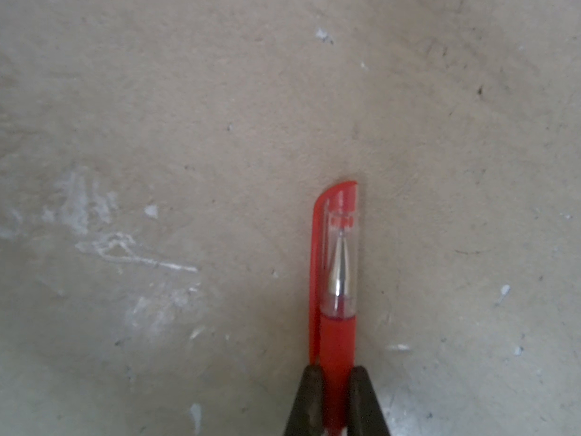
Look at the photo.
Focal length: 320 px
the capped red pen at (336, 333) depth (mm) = 91
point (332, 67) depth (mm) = 92
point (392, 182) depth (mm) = 94
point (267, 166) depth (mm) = 94
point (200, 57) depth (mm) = 92
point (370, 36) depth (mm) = 91
